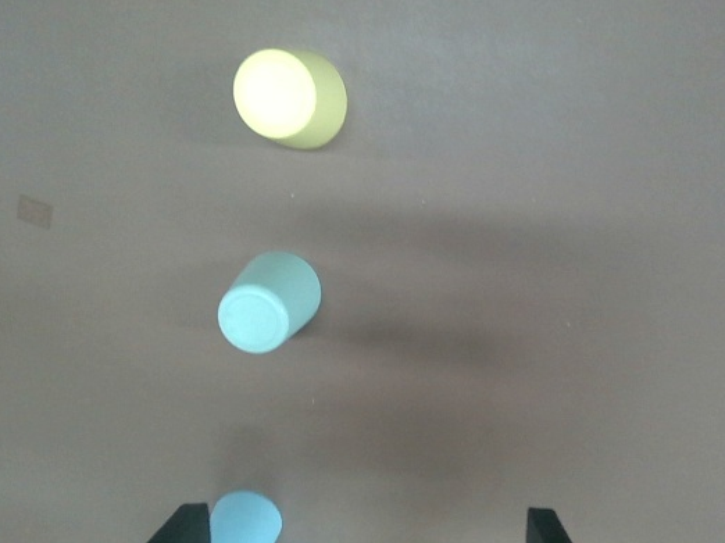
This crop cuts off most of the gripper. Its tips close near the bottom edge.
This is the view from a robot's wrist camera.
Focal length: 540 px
> Is the light blue cup near column 274, row 297 less than 600 millimetres from the gripper's fingertips? True or false?
True
